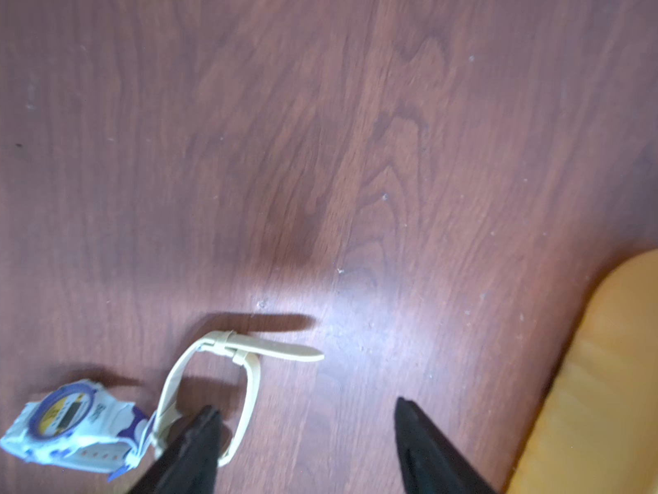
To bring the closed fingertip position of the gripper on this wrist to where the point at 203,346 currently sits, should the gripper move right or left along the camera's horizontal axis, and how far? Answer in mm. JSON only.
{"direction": "left", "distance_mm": 56}

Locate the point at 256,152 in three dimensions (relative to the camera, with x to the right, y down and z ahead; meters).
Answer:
(-0.035, -0.042, 0.129)

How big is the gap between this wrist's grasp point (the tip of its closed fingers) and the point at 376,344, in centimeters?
7.4

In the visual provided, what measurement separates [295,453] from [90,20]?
0.751ft

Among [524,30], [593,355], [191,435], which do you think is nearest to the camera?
[191,435]

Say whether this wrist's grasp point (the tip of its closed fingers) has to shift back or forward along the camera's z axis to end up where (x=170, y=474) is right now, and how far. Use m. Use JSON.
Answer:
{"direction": "back", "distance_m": 0.037}

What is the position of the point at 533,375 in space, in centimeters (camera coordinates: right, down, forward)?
(12.8, 7.6, 18.1)

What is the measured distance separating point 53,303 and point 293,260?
121 millimetres

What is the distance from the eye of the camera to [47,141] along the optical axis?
11.5 centimetres

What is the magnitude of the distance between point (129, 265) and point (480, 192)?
0.598 feet

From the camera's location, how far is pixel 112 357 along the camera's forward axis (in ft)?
0.45

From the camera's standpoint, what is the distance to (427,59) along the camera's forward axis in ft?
0.43

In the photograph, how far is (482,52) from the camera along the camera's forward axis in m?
0.14

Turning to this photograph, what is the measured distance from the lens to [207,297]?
13.9cm

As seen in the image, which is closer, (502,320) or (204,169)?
(204,169)

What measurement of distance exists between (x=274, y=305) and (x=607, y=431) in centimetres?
17.9

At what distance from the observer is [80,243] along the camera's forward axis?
12.5cm

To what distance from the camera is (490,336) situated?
0.17 meters

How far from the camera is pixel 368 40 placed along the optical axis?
0.417 ft

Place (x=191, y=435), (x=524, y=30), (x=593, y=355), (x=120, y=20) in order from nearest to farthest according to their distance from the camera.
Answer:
(x=191, y=435) → (x=120, y=20) → (x=524, y=30) → (x=593, y=355)

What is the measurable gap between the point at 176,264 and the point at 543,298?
206mm

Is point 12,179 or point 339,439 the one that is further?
point 339,439

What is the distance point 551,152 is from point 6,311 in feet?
0.94

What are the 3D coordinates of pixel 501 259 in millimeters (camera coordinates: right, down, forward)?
(95, 7, 160)

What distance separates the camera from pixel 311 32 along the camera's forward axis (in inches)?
4.82

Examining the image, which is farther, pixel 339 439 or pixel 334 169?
pixel 339 439

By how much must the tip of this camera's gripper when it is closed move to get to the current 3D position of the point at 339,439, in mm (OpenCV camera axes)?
(12, 60, 77)
